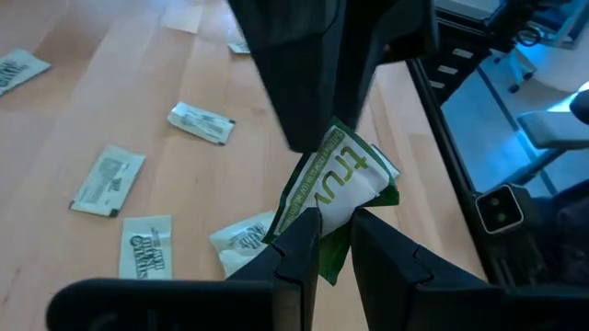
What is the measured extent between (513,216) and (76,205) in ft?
1.283

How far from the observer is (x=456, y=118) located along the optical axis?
200.9 cm

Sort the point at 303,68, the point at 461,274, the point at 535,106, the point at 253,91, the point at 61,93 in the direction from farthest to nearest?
the point at 535,106 > the point at 253,91 > the point at 61,93 > the point at 303,68 > the point at 461,274

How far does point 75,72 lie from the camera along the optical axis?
11.62 inches

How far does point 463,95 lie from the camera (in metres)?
2.215

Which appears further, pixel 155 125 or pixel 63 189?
pixel 155 125

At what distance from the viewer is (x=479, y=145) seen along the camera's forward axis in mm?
1899

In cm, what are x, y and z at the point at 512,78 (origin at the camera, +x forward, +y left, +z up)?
(260.9, -190.2, 79.8)

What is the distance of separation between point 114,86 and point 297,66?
0.922ft

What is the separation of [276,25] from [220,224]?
7.54 inches

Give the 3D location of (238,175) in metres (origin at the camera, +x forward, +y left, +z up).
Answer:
(0.284, 0.055, -0.006)

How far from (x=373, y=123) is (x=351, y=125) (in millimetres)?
283

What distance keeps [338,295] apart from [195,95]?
248 mm

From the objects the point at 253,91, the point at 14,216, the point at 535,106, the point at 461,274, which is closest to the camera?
the point at 461,274

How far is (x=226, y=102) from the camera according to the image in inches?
13.03

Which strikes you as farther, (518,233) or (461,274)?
(518,233)

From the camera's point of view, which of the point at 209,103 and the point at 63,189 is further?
the point at 209,103

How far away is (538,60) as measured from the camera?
255.5cm

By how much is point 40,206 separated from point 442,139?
17.16 inches

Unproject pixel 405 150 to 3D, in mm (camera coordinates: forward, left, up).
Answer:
(373, -136, 23)

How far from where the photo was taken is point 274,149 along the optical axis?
12.38 inches

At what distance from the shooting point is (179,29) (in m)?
0.377

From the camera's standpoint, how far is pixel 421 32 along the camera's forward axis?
0.523 ft
